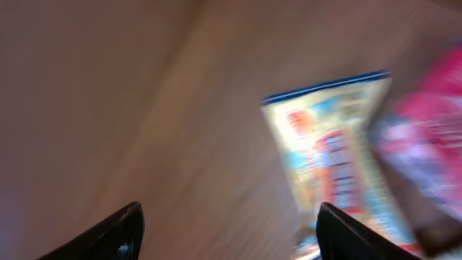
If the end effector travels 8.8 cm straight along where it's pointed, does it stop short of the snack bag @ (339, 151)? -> yes
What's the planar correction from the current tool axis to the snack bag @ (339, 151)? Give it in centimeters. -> It's 12.7 cm to the right and 6.4 cm down.
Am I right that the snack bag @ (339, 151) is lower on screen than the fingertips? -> No.
